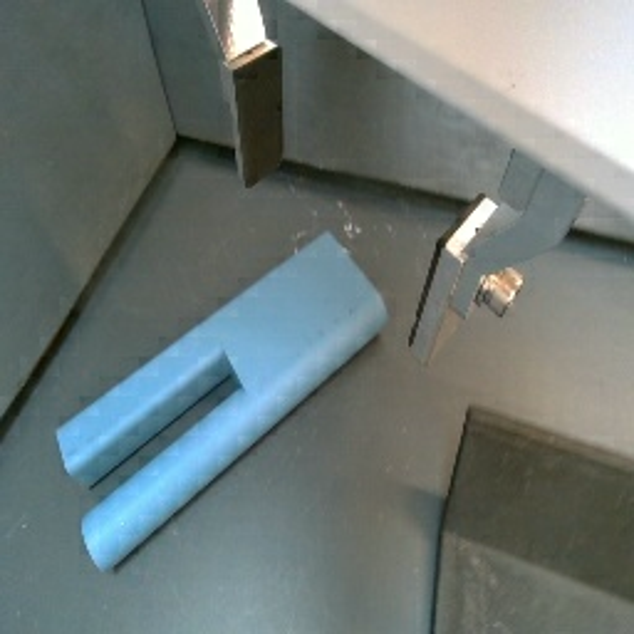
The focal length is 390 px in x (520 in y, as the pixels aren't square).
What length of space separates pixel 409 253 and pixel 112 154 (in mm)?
190

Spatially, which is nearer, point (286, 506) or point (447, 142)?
point (286, 506)

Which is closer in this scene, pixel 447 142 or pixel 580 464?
pixel 580 464

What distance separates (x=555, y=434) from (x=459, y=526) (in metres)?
0.045

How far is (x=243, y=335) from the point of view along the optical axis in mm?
186

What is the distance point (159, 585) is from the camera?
15.8 centimetres

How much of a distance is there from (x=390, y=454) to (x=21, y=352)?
186 millimetres

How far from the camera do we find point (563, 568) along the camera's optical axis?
0.147 m

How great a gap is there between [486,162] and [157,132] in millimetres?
215

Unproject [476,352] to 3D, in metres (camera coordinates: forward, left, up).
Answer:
(0.201, -0.087, -0.013)

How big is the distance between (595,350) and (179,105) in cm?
28.3

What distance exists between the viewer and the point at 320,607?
0.500ft

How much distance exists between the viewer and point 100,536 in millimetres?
149

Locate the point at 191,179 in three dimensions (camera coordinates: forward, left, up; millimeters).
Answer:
(268, 82, 73)

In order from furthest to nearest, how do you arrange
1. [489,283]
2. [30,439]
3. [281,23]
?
1. [281,23]
2. [30,439]
3. [489,283]

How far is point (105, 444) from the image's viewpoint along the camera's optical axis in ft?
0.548

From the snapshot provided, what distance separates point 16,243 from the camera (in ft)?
0.651

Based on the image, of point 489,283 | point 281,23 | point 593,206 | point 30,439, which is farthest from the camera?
point 281,23

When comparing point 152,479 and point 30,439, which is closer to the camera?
point 152,479

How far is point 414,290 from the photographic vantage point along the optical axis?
8.65 inches

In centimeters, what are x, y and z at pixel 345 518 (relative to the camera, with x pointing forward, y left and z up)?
(16.7, -1.5, -6.5)

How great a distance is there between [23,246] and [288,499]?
168 mm

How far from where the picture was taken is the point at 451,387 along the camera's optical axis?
0.193 meters
